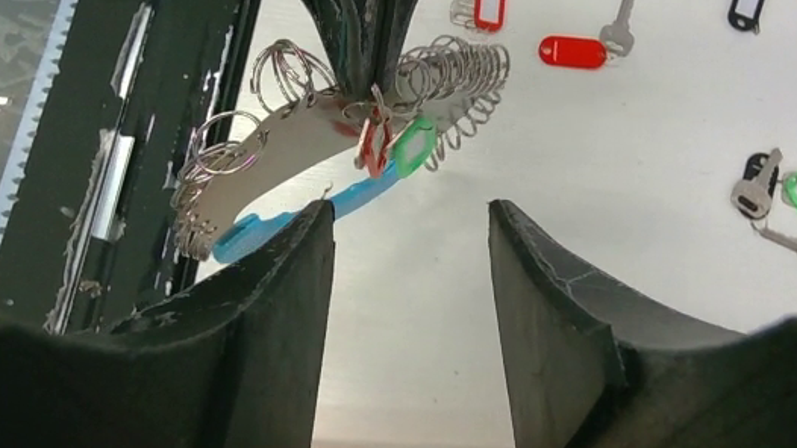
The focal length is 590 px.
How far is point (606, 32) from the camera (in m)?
0.43
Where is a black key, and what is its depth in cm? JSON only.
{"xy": [749, 2], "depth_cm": 43.7}
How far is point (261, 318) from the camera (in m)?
0.08
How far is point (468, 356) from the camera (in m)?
0.37
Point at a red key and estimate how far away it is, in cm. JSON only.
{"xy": [376, 147], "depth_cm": 21.9}
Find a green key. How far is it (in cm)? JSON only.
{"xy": [415, 147], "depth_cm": 24.6}
